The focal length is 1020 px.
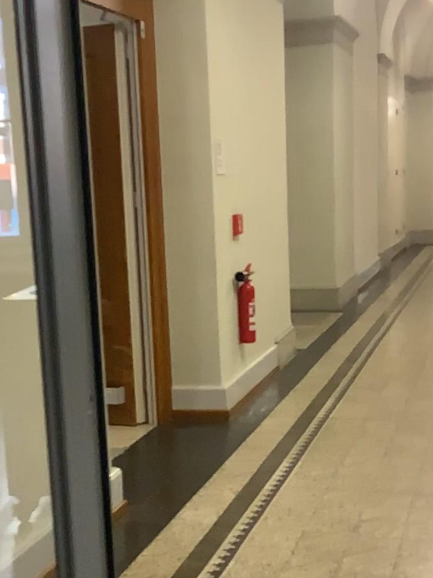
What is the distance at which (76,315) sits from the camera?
180 centimetres

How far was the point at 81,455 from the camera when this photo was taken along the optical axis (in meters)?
1.80

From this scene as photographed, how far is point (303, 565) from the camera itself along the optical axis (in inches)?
153

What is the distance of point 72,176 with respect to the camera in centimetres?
172

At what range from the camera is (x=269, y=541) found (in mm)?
4147

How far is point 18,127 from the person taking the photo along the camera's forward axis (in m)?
1.68

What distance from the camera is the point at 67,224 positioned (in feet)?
5.61

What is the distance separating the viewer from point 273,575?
3.80 meters
